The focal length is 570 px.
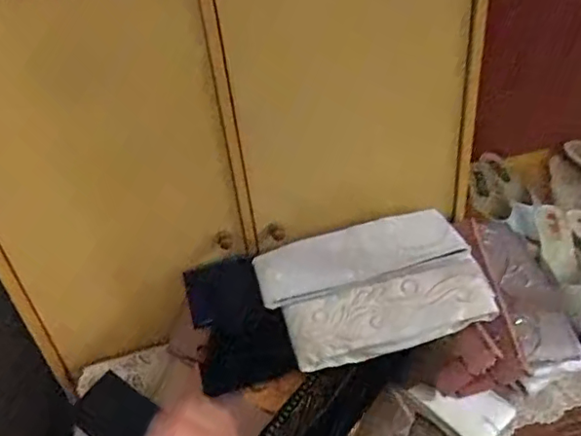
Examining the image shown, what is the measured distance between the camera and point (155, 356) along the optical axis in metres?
0.886

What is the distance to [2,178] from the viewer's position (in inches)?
29.21

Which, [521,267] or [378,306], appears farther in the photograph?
[521,267]

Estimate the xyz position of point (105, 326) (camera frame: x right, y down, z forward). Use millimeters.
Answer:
(-276, 162, 845)

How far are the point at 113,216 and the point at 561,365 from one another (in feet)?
2.042

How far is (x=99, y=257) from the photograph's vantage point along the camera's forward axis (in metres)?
0.769

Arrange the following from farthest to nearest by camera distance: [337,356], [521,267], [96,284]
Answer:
[521,267] > [96,284] > [337,356]

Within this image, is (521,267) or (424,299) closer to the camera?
(424,299)

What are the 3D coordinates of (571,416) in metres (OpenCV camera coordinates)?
(0.375, 0.265, 0.754)

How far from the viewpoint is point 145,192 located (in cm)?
70.7

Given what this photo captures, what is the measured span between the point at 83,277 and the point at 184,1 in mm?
399

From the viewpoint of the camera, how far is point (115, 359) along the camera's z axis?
2.877 feet

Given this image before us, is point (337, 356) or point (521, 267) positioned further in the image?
point (521, 267)

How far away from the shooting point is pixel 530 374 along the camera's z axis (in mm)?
736

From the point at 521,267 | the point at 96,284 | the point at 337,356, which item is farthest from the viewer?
the point at 521,267

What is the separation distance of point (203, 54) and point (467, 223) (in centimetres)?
50.4

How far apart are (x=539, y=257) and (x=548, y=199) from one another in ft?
0.713

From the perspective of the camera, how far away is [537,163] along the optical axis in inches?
49.90

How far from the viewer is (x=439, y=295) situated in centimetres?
74.6

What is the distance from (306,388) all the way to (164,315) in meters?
0.232

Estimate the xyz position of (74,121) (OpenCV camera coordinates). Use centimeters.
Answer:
(-27.4, -12.3, 71.7)

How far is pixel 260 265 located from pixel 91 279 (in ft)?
0.789

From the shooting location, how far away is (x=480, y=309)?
0.734 meters
